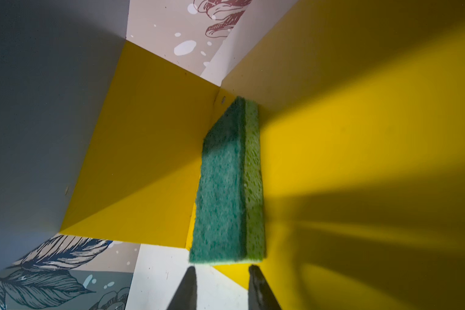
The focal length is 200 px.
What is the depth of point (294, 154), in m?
0.120
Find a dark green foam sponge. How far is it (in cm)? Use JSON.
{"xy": [228, 228], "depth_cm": 13.1}
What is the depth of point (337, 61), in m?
0.110
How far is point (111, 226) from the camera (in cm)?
20.2
